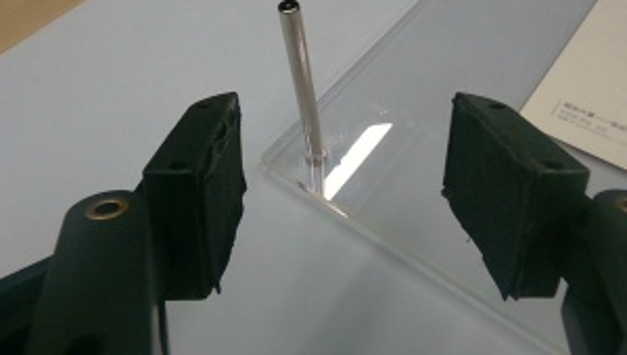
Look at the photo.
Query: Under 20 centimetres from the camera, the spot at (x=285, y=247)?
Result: Yes
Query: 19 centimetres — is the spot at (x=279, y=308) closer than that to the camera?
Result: Yes
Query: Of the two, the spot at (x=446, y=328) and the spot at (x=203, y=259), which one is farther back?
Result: The spot at (x=446, y=328)
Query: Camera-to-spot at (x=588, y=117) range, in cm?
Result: Approximately 18 centimetres
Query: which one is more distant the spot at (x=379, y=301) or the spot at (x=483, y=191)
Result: The spot at (x=379, y=301)
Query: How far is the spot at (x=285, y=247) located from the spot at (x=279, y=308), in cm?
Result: Approximately 2 centimetres
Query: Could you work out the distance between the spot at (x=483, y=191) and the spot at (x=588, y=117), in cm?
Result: Approximately 11 centimetres
